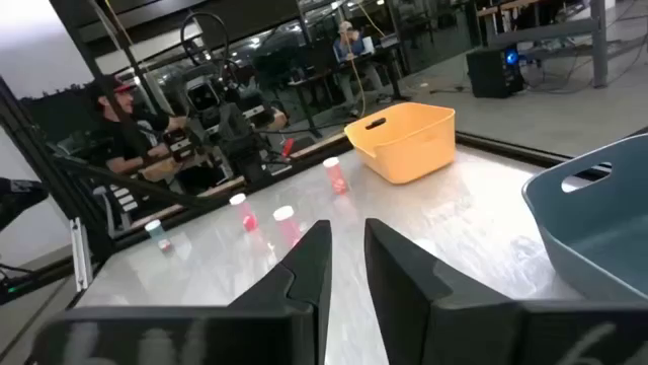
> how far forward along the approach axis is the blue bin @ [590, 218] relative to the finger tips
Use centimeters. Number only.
16.6
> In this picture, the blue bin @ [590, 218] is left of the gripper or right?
right
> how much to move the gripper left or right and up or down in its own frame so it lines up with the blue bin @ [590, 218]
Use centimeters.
23.0 to the right, then 7.9 down
